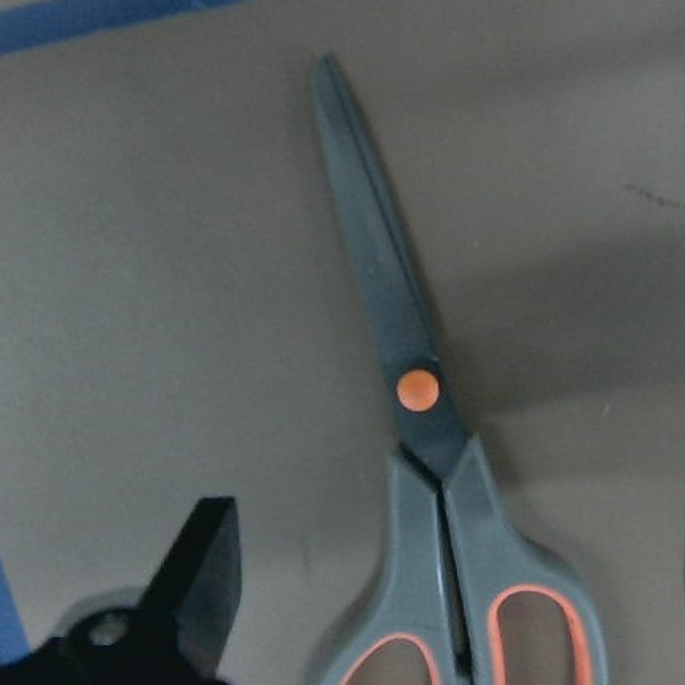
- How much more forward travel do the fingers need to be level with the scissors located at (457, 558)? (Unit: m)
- 0.024 m.
